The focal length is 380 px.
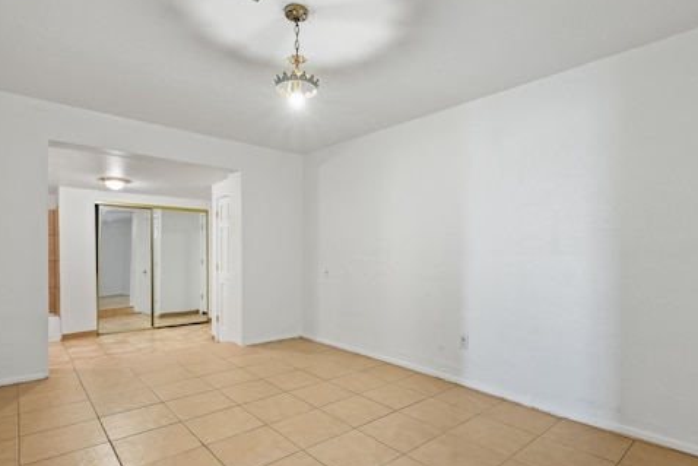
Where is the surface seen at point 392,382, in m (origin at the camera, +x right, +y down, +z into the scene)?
(0.42, 1.46, 3.63)

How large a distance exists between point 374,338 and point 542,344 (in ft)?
6.32

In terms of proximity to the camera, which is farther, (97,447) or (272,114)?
(272,114)

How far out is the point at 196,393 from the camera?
3.28 metres

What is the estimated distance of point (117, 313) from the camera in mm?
7780

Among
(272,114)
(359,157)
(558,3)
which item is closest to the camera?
(558,3)

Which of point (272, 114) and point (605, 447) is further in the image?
point (272, 114)

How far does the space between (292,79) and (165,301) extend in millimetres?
6589

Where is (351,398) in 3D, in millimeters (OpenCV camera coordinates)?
(18, 1444, 3222)

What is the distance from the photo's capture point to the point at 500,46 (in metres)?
2.69

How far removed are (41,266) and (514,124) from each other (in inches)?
181

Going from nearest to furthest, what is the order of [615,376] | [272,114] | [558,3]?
[558,3] → [615,376] → [272,114]

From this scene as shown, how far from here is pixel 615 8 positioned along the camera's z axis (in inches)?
90.2

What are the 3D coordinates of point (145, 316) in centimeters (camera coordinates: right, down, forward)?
(-420, 173, 759)

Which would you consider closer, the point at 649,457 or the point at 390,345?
the point at 649,457

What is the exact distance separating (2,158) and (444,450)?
14.6 feet

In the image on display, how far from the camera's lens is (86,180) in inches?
224

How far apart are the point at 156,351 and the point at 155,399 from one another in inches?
73.2

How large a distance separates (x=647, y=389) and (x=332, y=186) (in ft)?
12.4

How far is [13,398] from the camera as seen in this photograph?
3.07 m

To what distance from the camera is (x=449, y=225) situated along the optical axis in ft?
12.3

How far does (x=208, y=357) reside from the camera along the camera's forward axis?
447 cm

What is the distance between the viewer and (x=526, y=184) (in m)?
3.22
